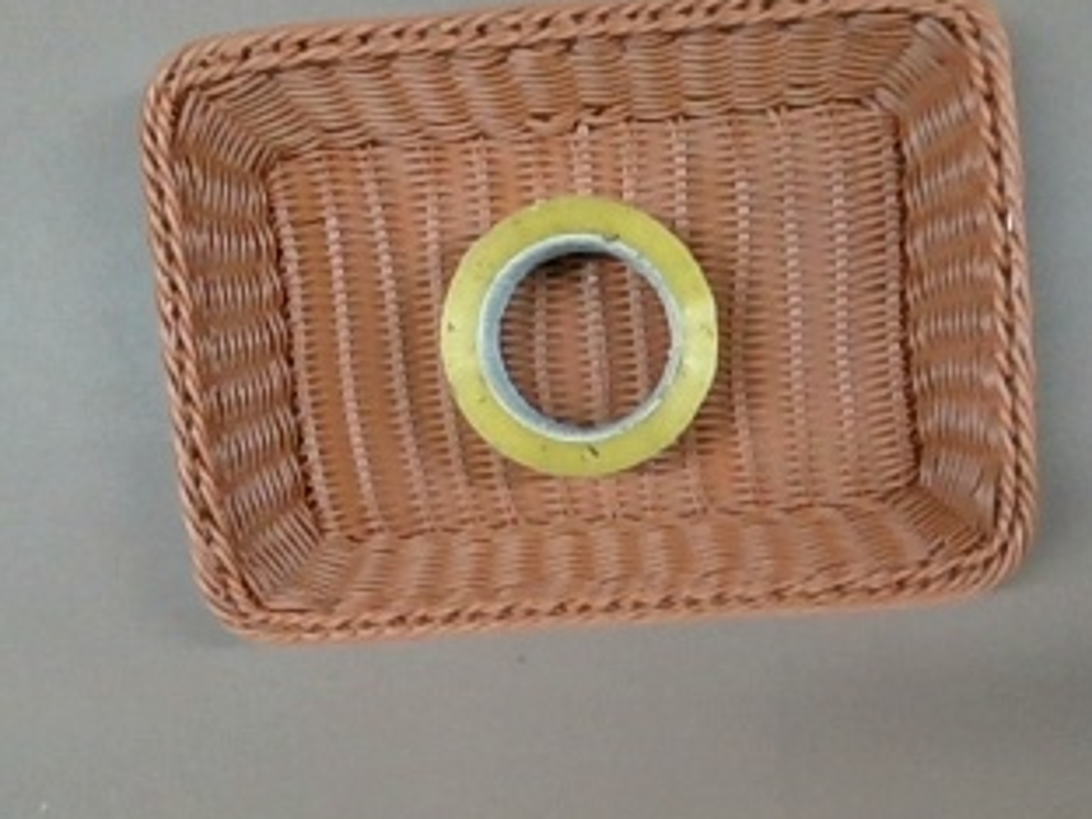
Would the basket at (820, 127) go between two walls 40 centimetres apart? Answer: yes
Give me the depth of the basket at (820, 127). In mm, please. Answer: 583 millimetres
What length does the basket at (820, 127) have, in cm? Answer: 34.5 centimetres
